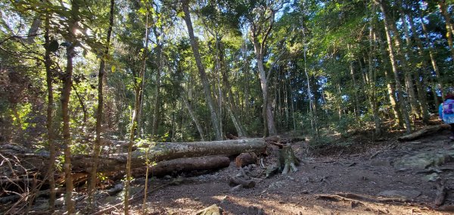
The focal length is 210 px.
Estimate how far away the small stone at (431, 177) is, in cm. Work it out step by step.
Edge pixels: (424, 180), (439, 175)
True span ≈ 33.4 cm
Apparent span = √((439 - 424)² + (180 - 175)²) = 16 px
Depth = focal length × true span / apparent span = 210 × 33.4 / 16 = 438.4 cm
